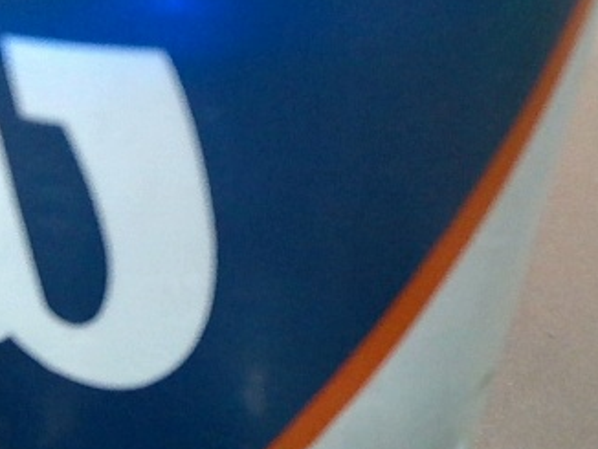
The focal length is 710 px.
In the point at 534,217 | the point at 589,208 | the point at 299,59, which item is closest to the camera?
the point at 299,59

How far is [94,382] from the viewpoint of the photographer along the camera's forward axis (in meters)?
0.067

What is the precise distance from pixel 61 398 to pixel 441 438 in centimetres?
4.1

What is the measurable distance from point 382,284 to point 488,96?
1.9cm

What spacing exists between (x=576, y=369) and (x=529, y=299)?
0.034m

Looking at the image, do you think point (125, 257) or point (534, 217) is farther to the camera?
point (534, 217)

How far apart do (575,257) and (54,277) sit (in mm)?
277

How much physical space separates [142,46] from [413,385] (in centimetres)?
4.3

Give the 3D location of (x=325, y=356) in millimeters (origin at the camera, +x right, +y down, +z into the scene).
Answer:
(2, 12, 65)

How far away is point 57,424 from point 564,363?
0.224 metres

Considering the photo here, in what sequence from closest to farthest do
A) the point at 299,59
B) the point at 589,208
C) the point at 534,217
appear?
the point at 299,59 < the point at 534,217 < the point at 589,208

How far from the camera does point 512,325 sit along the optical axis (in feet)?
0.880

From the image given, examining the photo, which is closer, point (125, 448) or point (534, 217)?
point (125, 448)

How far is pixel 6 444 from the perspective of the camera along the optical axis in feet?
0.267

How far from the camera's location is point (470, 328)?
0.073 meters

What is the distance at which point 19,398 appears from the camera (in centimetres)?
7.3

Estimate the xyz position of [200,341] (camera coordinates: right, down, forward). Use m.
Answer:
(-0.009, 0.010, 0.063)

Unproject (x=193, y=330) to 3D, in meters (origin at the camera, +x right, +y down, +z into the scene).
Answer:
(-0.009, 0.009, 0.062)

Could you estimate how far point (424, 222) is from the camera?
6.2 cm

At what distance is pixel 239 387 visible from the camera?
6.6cm

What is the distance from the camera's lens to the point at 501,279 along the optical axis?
82 mm

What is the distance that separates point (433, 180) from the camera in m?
0.061
